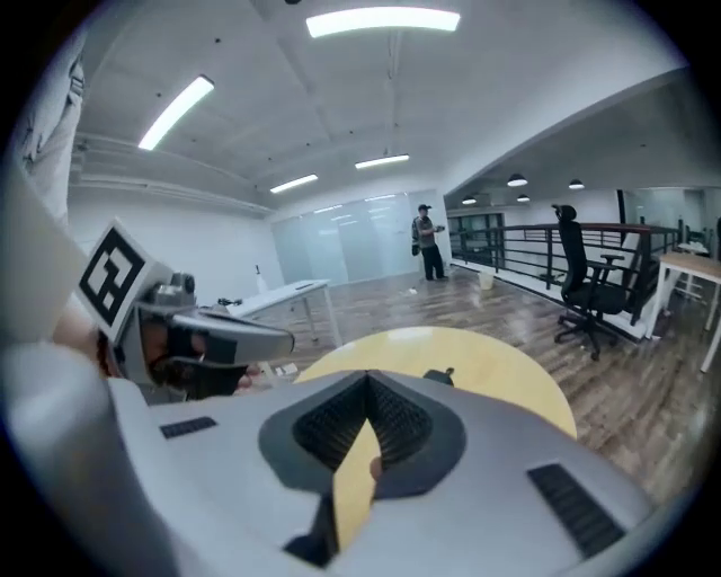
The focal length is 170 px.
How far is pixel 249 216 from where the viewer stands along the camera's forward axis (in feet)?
14.049

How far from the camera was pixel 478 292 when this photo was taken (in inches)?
98.35

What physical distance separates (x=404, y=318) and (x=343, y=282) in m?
3.315

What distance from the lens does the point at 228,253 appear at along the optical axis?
3.512 m

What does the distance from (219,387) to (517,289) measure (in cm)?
331.7

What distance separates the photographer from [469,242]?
4867 millimetres

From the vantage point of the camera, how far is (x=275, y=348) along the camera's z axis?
0.131m

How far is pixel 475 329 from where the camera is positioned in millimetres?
1592

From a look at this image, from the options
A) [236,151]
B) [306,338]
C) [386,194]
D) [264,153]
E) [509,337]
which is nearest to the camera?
[509,337]

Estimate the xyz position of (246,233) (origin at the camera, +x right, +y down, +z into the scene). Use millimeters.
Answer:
(-3351, -1437, 4123)

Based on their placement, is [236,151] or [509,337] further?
[236,151]

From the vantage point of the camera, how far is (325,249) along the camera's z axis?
5081 millimetres

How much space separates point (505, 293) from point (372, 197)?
163.76 inches

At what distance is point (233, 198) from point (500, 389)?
5.046 metres

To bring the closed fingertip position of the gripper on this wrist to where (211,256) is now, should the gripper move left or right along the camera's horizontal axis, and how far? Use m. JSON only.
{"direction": "left", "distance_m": 3.476}

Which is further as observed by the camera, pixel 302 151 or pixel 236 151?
pixel 302 151

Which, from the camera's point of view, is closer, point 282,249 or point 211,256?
point 211,256

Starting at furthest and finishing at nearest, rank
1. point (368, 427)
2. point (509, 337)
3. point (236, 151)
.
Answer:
point (236, 151)
point (509, 337)
point (368, 427)

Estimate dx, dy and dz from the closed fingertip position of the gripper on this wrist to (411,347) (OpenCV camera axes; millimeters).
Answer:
(140, 127, 357)

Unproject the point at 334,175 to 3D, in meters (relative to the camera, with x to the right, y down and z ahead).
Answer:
(-0.940, -3.293, 4.563)

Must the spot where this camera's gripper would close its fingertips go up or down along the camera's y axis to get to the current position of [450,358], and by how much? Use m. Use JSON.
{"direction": "down", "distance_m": 0.131}

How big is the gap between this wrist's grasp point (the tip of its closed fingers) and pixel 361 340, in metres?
0.469

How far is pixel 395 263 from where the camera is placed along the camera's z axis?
16.734ft

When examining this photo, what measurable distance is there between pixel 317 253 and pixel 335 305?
2405mm

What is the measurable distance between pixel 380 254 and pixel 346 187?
2.244 m

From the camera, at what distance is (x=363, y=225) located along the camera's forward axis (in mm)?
4898

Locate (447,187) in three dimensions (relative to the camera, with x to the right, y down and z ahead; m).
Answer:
(2.342, -2.768, 4.193)
